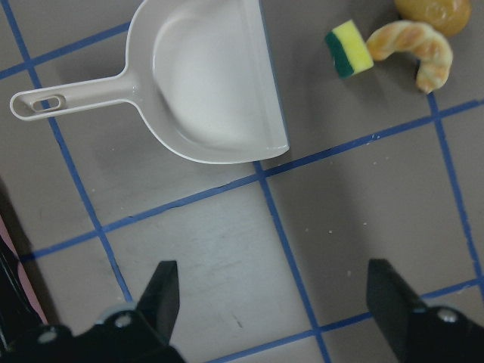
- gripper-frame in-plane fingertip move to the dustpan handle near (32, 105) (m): left 0.253 / up 0.072
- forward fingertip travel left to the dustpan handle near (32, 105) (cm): 24.1
